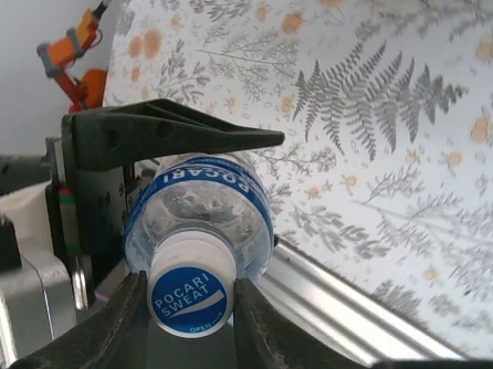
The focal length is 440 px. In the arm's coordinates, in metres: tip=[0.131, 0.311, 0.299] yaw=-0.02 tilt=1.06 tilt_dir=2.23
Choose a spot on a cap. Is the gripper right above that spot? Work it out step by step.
Cap: at (193, 269)
Where the gripper would land: (471, 224)
Offset right in the picture ≈ 0.012 m (measured in the arm's xy plane; from this camera angle, the point appears left of the landing spot)
Offset up in the picture ≈ 0.009 m (measured in the arm's xy plane; from this camera angle, the point appears below the landing spot)
Picture right, in the arm's axes = (cos(yaw), sin(yaw)) = (cos(-0.02), sin(-0.02)) = (1.000, -0.020)
Picture up, in the arm's axes = (-sin(yaw), cos(yaw)) = (0.020, 1.000)
Move = offset right × picture right + offset up × picture up = 0.012 × (1.000, -0.020) + 0.009 × (0.020, 1.000) = (0.012, 0.009) m
Goal = tip + move = (0.131, 0.311) + (0.012, 0.009) = (0.143, 0.320) m
Length of the move = √(0.012² + 0.009²) = 0.015 m
Lined up (within 0.02 m)? 0.015 < 0.02, so yes
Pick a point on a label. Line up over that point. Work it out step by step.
Label: at (189, 298)
Where the gripper would land: (471, 224)
Offset right in the picture ≈ 0.010 m (measured in the arm's xy plane; from this camera angle, the point appears left of the landing spot)
Offset up in the picture ≈ -0.001 m
Picture right, in the arm's axes = (cos(yaw), sin(yaw)) = (cos(-0.02), sin(-0.02)) = (1.000, -0.020)
Picture up, in the arm's axes = (-sin(yaw), cos(yaw)) = (0.020, 1.000)
Move = offset right × picture right + offset up × picture up = 0.010 × (1.000, -0.020) + (-0.001) × (0.020, 1.000) = (0.010, -0.001) m
Goal = tip + move = (0.131, 0.311) + (0.010, -0.001) = (0.141, 0.310) m
Length of the move = √(0.010² + (-0.001)²) = 0.010 m
Already lined up (within 0.02 m)? 0.010 < 0.02, so yes
